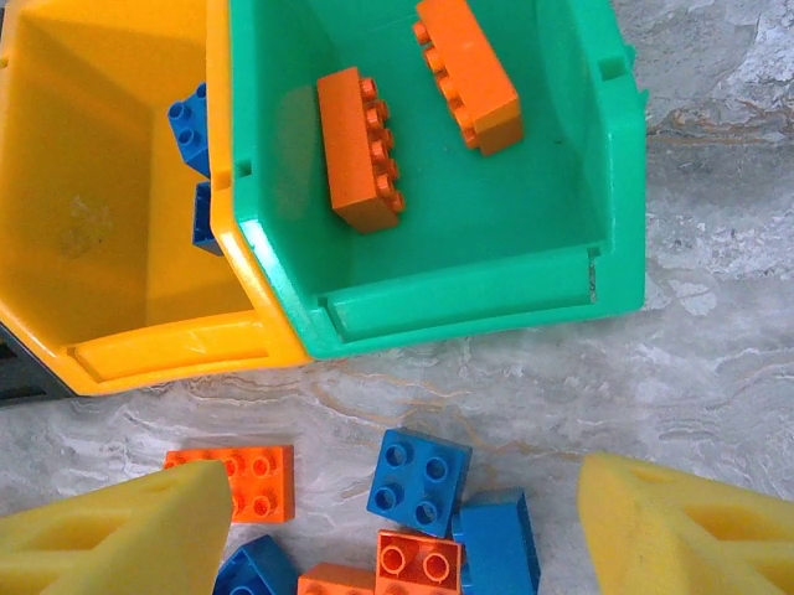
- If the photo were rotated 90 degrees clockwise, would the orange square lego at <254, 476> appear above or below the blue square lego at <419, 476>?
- above
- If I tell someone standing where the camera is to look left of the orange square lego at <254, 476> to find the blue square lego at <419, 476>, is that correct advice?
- no
